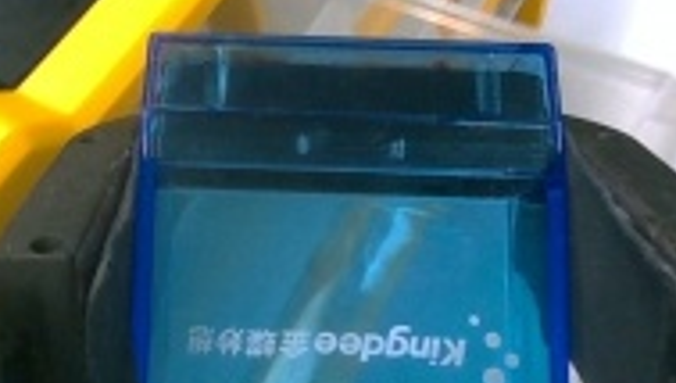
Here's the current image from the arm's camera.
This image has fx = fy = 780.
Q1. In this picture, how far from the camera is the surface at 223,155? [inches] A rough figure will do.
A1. 3 inches.

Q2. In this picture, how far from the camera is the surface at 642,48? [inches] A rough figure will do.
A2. 20 inches.

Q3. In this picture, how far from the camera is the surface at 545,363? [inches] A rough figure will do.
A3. 3 inches.

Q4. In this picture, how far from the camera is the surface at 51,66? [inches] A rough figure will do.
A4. 5 inches.

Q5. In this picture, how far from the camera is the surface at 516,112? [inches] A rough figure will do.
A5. 3 inches.

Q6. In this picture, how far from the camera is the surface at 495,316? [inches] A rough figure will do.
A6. 3 inches.

